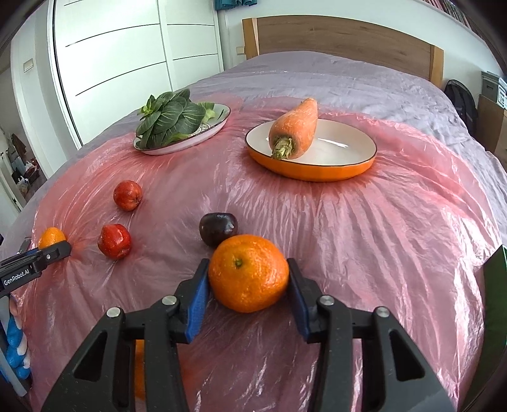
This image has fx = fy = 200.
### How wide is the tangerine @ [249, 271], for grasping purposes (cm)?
4.2 cm

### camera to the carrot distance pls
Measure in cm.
18.7 cm

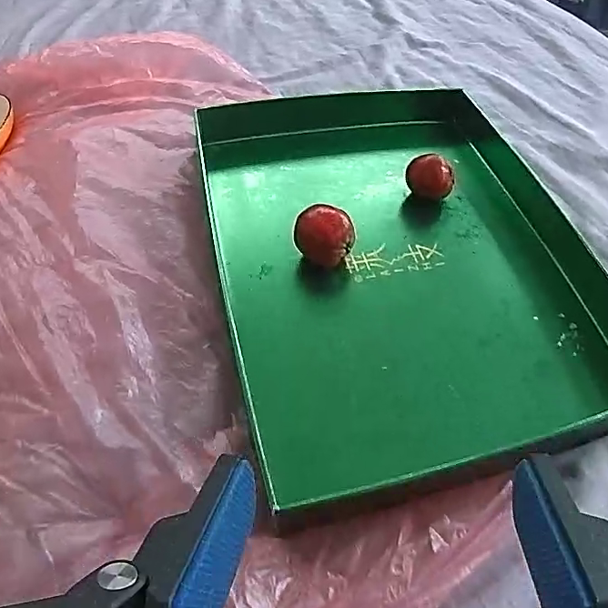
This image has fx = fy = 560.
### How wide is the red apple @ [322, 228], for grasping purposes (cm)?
3.5 cm

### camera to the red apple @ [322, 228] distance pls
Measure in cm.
31.2 cm

